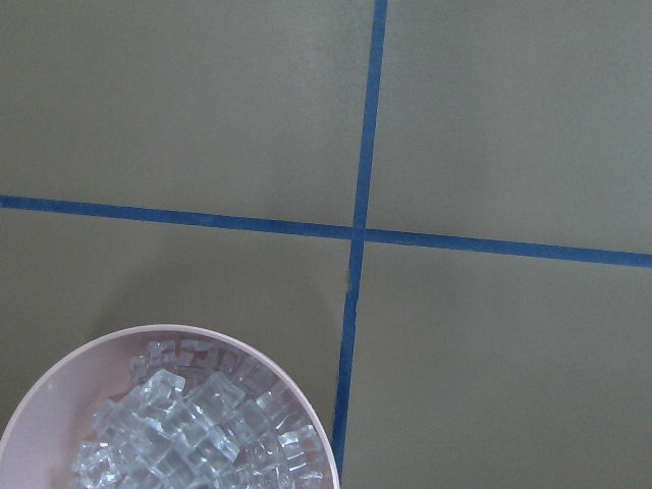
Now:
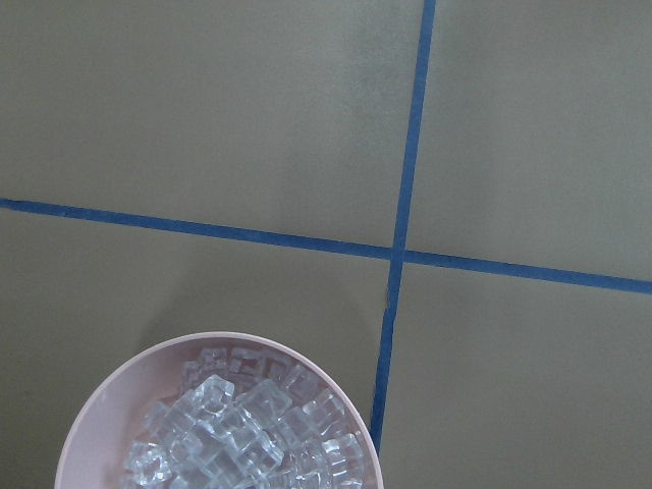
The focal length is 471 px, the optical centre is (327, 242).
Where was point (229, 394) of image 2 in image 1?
[180, 389]
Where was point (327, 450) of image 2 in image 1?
[283, 444]
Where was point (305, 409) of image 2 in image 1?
[259, 401]
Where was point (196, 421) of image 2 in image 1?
[143, 419]
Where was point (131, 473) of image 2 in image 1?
[79, 476]
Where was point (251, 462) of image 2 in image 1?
[203, 459]
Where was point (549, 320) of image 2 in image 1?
[518, 296]
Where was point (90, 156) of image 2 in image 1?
[27, 141]
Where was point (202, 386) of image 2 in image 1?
[149, 382]
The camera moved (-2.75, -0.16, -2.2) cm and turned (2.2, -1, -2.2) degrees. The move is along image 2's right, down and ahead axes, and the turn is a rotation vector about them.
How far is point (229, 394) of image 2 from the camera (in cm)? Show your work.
In image 1: (180, 389)
Lens distortion: small
Without the rotation = (180, 389) rotated by (-2.2, 1, 2.2) degrees = (181, 403)
Parallax in x = 181 - 229 = -48 px
Pixels from centre = 181 - 327 = -146 px
Depth = (focal length × move right - pixels from centre × move ahead) / parallax = (471 × (-2.75) - (-146) × (-2.2)) / (-48) = (-1295.25 - 321.2) / (-48) = -1616.45 / (-48) = 33.7 cm
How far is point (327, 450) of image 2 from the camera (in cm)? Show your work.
In image 1: (283, 444)
Lens distortion: small
Without the rotation = (283, 444) rotated by (-2.2, 1, 2.2) degrees = (282, 464)
Parallax in x = 282 - 327 = -45 px
Pixels from centre = 282 - 327 = -45 px
Depth = (focal length × move right - pixels from centre × move ahead) / parallax = (471 × (-2.75) - (-45) × (-2.2)) / (-45) = (-1295.25 - 99) / (-45) = -1394.25 / (-45) = 31.0 cm
